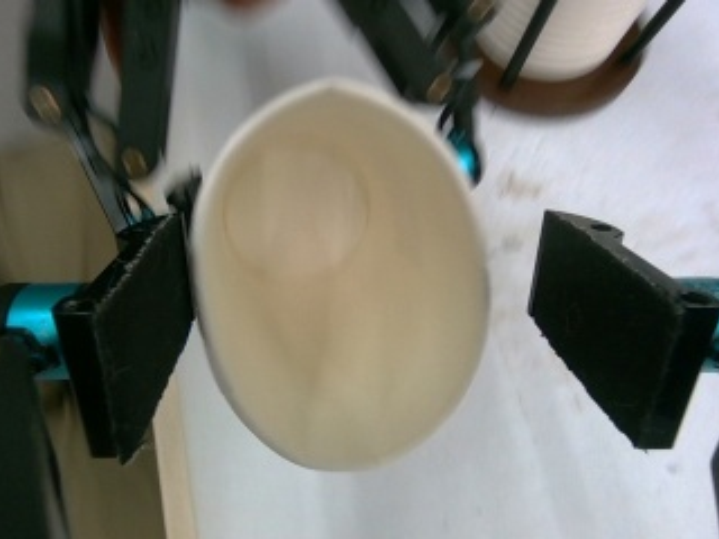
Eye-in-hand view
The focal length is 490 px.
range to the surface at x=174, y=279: 94 mm
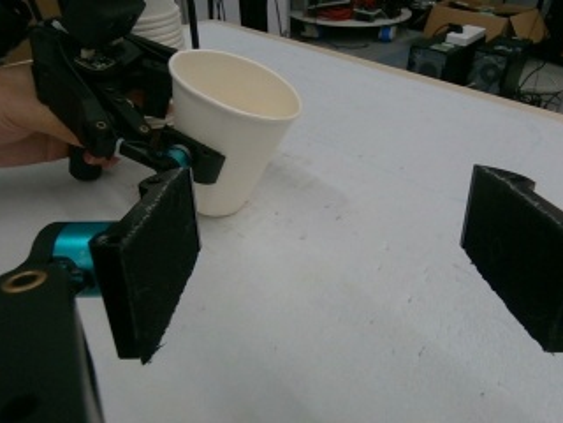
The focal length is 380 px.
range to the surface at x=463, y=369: 183 mm
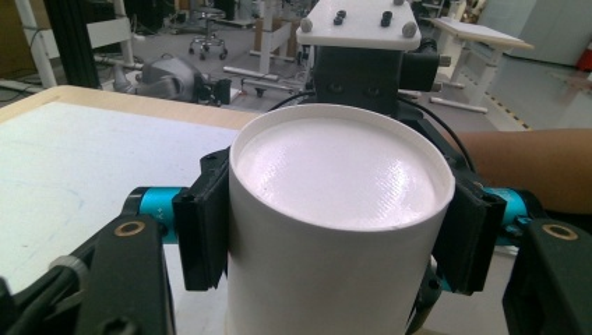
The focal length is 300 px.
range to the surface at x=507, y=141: 268 mm
